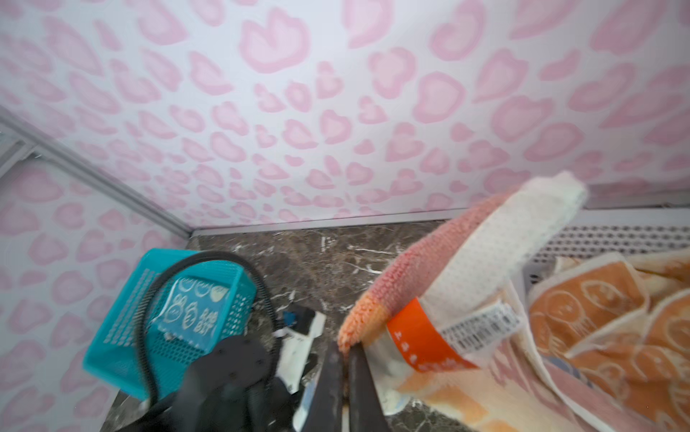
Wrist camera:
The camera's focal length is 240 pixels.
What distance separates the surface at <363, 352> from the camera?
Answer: 8.3 centimeters
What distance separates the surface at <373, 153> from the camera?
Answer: 43.7 centimeters
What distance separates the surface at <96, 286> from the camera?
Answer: 60.8 centimeters
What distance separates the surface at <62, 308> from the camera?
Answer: 55.2 centimeters
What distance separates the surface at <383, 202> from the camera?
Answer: 54.4 centimeters
